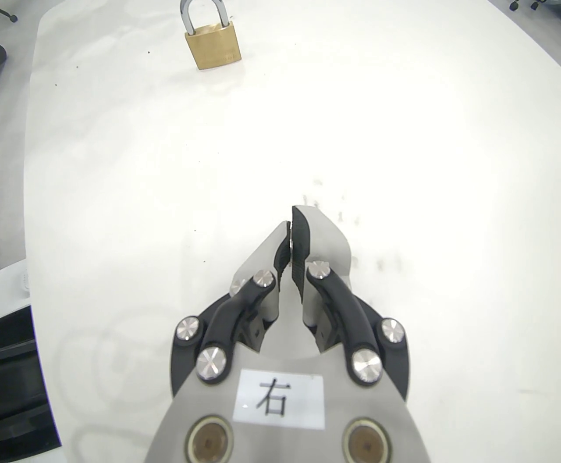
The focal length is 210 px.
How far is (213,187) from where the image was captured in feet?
0.54

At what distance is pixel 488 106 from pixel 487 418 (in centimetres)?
24.5

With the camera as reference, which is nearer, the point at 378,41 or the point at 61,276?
the point at 61,276

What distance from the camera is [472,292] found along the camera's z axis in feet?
0.43

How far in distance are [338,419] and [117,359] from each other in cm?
15.8

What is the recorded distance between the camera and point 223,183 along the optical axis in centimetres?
16.4

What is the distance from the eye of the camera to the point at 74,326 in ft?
0.45

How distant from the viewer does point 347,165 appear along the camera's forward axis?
163 mm

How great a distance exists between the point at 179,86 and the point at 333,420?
0.26 metres

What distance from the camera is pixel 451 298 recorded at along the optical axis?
0.13 m

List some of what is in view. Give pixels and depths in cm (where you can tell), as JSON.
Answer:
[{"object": "thin key", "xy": [289, 243]}, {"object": "brass padlock", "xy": [213, 41], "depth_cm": 18.5}]

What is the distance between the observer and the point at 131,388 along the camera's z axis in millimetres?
123

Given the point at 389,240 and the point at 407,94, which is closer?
the point at 389,240

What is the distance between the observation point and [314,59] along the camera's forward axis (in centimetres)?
20.2

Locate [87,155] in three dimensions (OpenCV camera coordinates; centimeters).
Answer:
(-18.3, -5.7, 18.3)

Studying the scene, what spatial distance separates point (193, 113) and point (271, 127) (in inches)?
3.00

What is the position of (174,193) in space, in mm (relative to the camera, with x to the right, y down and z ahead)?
(-86, -19, 164)
